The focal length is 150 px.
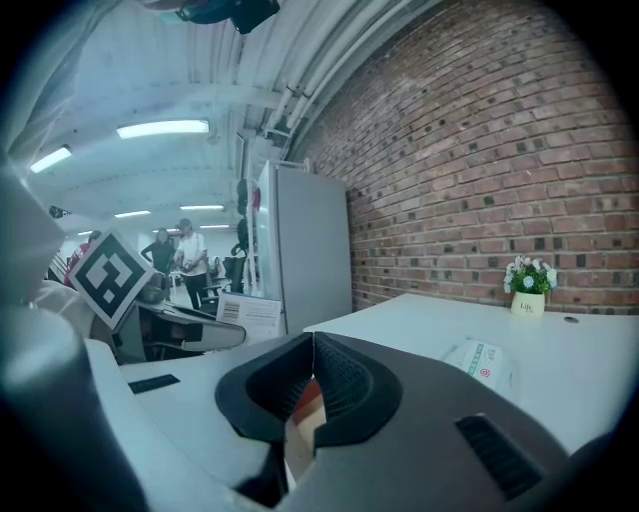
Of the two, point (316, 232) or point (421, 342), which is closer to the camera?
point (421, 342)

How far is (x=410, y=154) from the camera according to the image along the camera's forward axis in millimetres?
618

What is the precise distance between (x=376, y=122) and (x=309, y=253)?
3.121 feet

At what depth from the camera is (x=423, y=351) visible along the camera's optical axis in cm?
27.4

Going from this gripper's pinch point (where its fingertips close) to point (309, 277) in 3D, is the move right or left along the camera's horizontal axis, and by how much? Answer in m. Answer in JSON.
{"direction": "left", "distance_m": 0.049}

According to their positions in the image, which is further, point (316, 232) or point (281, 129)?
point (281, 129)

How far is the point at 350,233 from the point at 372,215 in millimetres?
227

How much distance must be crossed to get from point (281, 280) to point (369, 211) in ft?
2.233

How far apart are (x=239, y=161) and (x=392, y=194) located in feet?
7.803

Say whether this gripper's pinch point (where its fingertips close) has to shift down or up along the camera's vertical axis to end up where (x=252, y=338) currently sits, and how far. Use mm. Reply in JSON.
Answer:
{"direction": "down", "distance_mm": 50}

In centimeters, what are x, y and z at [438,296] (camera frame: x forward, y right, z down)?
(57.7, 55.4, 18.5)

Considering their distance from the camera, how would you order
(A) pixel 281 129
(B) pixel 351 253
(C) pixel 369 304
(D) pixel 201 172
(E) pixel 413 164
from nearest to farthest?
(E) pixel 413 164, (C) pixel 369 304, (B) pixel 351 253, (A) pixel 281 129, (D) pixel 201 172

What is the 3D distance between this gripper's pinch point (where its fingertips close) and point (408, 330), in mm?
420

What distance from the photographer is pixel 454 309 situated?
0.437 m

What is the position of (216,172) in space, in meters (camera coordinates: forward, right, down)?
(2.426, -2.037, -1.666)

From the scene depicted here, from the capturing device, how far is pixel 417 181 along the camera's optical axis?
0.620m

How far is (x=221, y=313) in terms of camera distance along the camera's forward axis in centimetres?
16.3

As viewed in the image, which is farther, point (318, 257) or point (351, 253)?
point (351, 253)

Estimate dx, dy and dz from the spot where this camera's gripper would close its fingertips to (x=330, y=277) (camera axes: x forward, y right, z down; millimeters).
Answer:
(816, 82, 77)

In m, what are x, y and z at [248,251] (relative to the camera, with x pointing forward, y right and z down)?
(1.602, -0.794, -0.055)

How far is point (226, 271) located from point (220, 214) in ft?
6.297

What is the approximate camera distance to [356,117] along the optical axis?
2.852 ft

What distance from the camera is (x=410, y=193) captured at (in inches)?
26.06

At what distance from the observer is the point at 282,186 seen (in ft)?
2.534

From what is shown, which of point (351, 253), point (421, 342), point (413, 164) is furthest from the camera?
point (351, 253)

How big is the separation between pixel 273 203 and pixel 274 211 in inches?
1.71

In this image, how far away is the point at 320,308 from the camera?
0.886 meters
